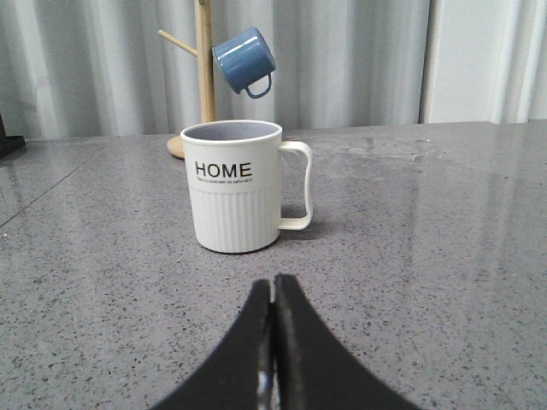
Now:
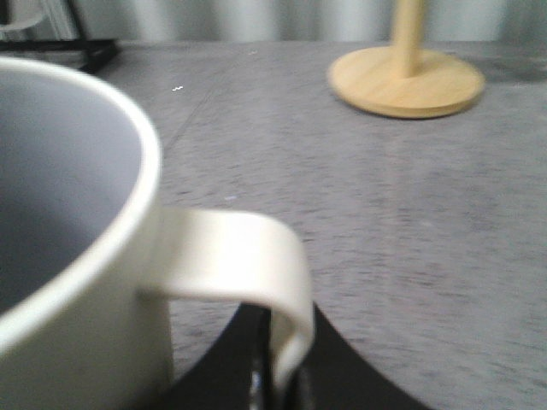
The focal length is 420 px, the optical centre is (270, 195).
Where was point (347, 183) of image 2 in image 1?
[167, 184]
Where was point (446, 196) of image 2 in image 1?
hidden
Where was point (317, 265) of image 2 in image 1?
[143, 208]
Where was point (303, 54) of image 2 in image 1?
[157, 139]
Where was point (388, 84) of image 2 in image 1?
hidden
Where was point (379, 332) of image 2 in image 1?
[166, 221]
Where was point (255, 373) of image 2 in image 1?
on the gripper
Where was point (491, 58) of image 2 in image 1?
hidden
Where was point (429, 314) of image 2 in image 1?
[190, 215]
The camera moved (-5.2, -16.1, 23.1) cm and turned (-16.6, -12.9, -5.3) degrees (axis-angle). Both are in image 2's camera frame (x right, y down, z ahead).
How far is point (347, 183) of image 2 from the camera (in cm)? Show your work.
Match in image 1: (167, 184)
Lens distortion: small
Without the rotation = (167, 184) rotated by (16.6, 12.9, 5.3) degrees = (269, 54)
Shift in y = 54 − 183 = -129 px
Pixels from centre = 54 − 195 = -141 px
Depth = (focal length × move down − pixels from centre × move ahead) / shift = (420 × (-16.1) − (-141) × 23.1) / (-129) = (-6762 − (-3257.1)) / (-129) = -3504.9 / (-129) = 27.2 cm
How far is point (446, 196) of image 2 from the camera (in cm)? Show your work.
Match in image 1: hidden, so can't triangulate
Estimated depth ≈ 25.9 cm
